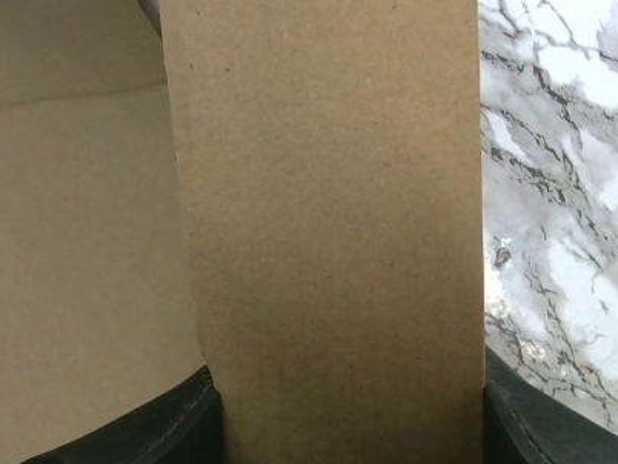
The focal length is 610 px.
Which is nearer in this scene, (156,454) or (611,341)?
(156,454)

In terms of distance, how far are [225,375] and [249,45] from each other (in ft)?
0.18

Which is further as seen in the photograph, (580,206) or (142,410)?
(580,206)

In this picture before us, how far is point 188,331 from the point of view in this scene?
18.9cm

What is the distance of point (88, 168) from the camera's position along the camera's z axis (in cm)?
18.6

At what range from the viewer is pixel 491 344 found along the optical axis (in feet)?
0.64

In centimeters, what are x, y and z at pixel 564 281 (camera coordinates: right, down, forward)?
(8.5, 1.6, 19.1)

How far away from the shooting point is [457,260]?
9.9 centimetres

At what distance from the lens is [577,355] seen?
0.19 m

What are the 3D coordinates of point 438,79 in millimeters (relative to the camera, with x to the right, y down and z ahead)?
(21, -24, 96)

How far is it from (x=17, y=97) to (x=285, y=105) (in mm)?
117

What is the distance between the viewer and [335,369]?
0.10m

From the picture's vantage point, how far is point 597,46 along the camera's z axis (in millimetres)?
184

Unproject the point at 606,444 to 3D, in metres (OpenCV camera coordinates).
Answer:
(0.040, 0.029, 0.075)

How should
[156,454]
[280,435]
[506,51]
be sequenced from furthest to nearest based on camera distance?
[506,51]
[280,435]
[156,454]

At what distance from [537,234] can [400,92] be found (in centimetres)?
11.3

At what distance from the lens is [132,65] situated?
18.3cm

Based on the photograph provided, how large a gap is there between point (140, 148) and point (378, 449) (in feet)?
0.39

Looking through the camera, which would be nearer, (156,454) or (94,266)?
(156,454)

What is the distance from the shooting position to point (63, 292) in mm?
189

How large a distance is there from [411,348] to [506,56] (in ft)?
0.39

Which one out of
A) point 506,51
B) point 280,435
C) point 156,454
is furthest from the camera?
point 506,51

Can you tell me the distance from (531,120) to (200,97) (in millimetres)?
124
